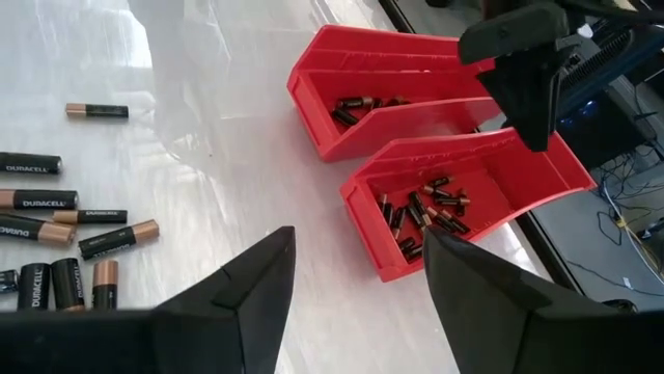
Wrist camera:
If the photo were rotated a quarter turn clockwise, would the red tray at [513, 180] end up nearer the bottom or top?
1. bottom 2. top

1

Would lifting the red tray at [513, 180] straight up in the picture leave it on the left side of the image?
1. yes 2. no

2

